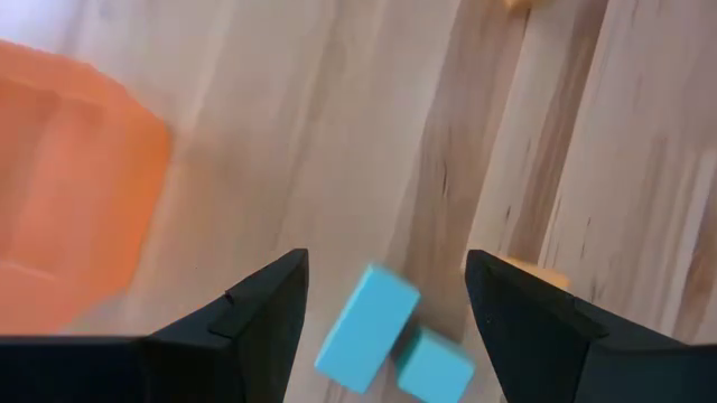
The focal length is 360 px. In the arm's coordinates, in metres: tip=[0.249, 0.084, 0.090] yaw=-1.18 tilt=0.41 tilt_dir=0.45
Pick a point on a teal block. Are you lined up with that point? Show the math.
Teal block: pixel (382, 302)
Spot straight below the gripper: (383, 246)
Offset right in the picture ≈ -0.001 m
Offset up in the picture ≈ -0.027 m
Picture right, in the arm's axes = (cos(yaw), sin(yaw)) = (cos(-1.18), sin(-1.18)) = (0.381, -0.925)
Picture up, in the arm's axes = (-sin(yaw), cos(yaw)) = (0.925, 0.381)
Move = offset right × picture right + offset up × picture up = -0.001 × (0.381, -0.925) + (-0.027) × (0.925, 0.381) = (-0.025, -0.009) m
Target = tip + move = (0.249, 0.084) + (-0.025, -0.009) = (0.224, 0.075) m
Length of the move = √((-0.025)² + (-0.009)²) = 0.027 m
Lined up (within 0.02 m)? 0.027 ≥ 0.02, so no
